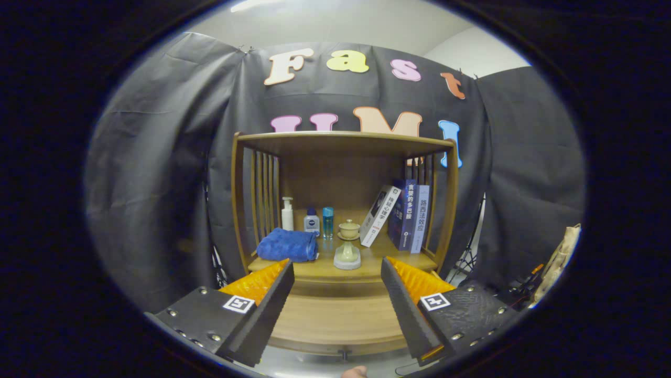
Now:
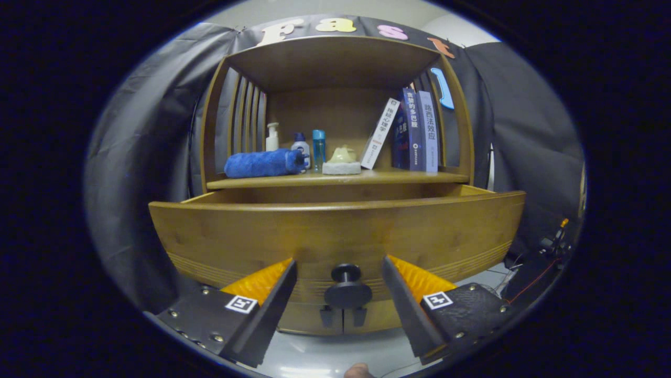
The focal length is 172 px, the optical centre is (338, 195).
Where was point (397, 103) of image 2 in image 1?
[398, 191]
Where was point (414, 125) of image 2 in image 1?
[408, 217]
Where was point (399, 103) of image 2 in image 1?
[399, 191]
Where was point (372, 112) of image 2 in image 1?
[375, 182]
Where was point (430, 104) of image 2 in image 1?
[426, 197]
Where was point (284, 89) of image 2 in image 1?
[295, 155]
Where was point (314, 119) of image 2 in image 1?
[322, 187]
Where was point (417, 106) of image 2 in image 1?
[414, 199]
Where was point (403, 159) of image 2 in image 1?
[396, 236]
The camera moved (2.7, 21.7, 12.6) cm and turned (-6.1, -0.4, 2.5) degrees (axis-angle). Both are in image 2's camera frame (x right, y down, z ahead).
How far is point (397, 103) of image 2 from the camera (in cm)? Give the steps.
Match in image 1: (398, 191)
Lens distortion: too large to triangulate
Estimated depth: about 40.3 cm
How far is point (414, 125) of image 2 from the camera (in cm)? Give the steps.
Match in image 1: (408, 217)
Lens distortion: too large to triangulate
Estimated depth: about 37.8 cm
